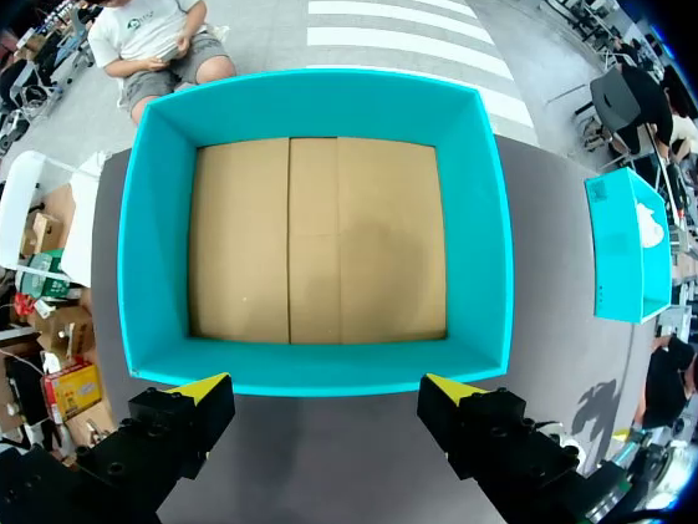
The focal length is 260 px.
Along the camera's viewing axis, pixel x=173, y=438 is 2.0 inches out.
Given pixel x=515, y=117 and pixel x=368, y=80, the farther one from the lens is pixel x=515, y=117.
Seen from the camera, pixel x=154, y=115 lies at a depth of 8.1 inches.
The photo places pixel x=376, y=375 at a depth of 8.6 inches.
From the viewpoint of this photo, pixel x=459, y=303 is 12.2 inches away.
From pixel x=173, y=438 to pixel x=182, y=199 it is 13.1 inches.
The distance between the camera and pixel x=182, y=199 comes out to 11.7 inches.
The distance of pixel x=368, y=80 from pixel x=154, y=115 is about 9.5 inches.
